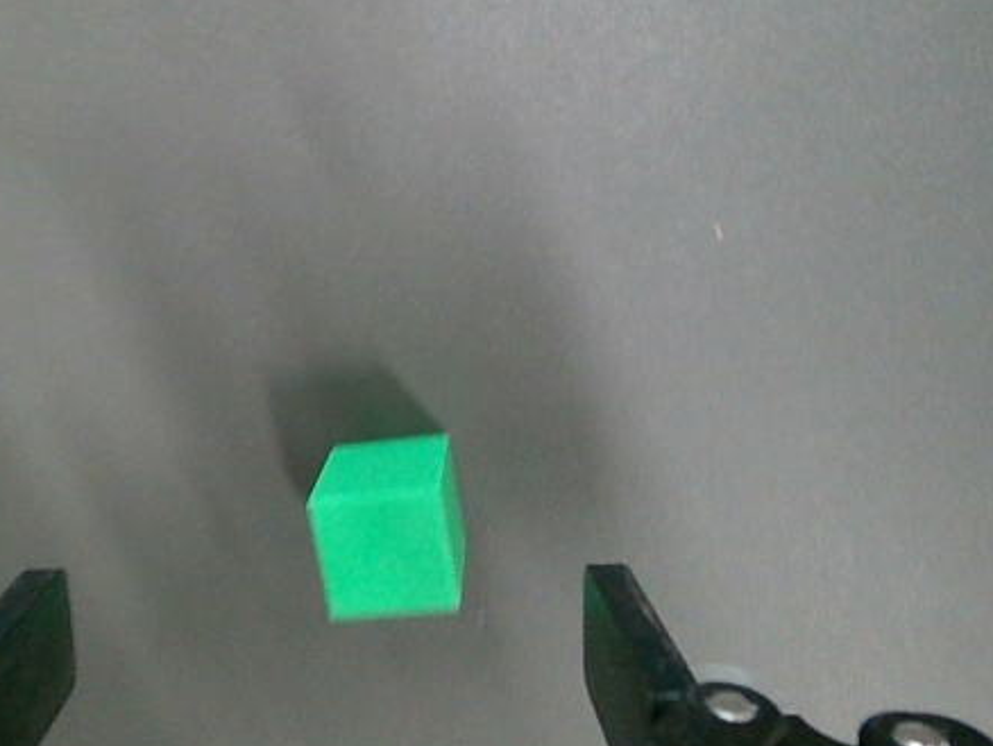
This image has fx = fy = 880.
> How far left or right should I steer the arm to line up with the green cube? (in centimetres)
right: 1.0 cm
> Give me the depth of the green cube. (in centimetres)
22.0 cm
